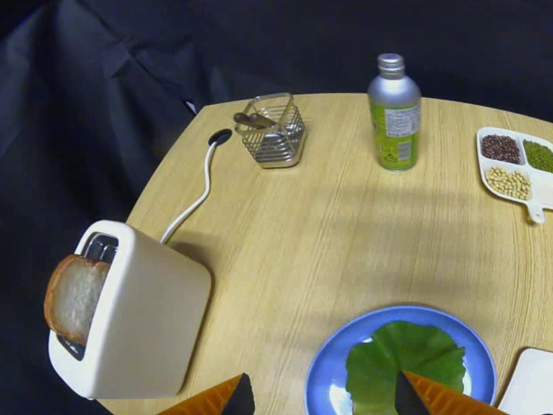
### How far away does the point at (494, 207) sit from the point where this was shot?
31.1cm

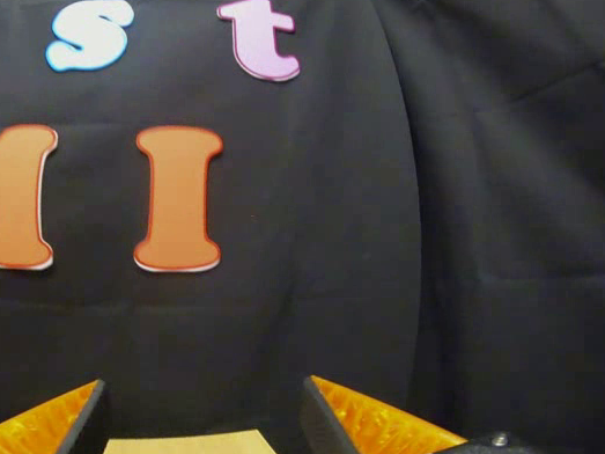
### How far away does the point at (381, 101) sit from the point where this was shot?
80.4cm

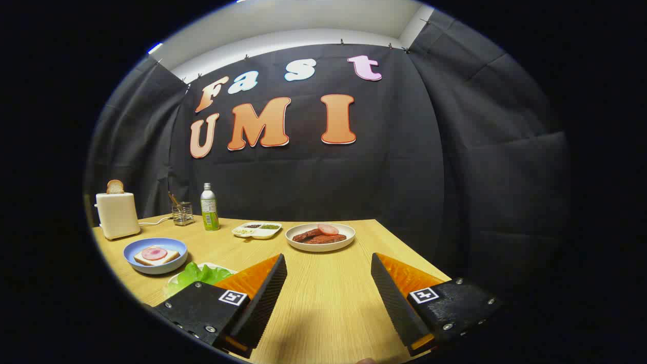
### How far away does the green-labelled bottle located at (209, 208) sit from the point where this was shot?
51.0cm

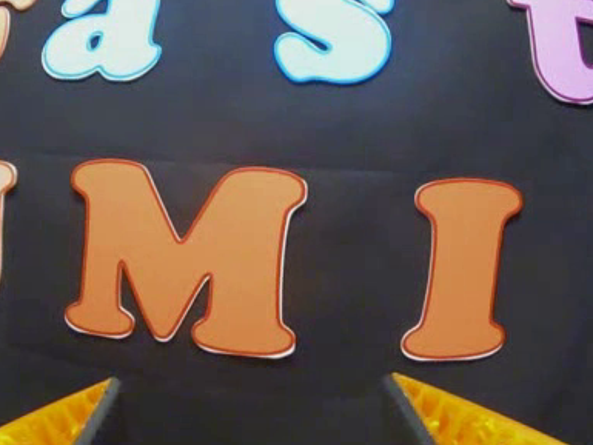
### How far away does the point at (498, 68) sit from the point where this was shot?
67.3cm

